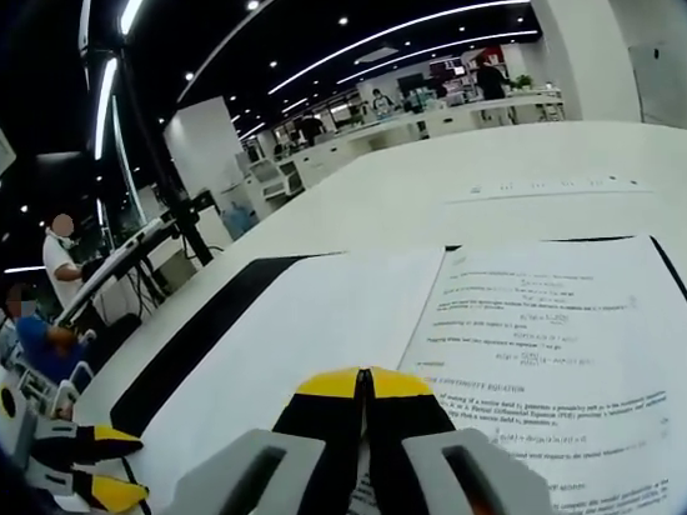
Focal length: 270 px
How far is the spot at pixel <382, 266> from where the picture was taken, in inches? 8.9 inches
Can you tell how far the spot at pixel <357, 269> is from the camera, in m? 0.241 meters
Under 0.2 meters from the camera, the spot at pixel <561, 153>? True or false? False
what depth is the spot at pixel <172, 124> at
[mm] 3589 millimeters
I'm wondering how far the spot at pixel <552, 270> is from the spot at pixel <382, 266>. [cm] 13.8 centimeters
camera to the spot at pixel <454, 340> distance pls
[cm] 12.7 centimeters
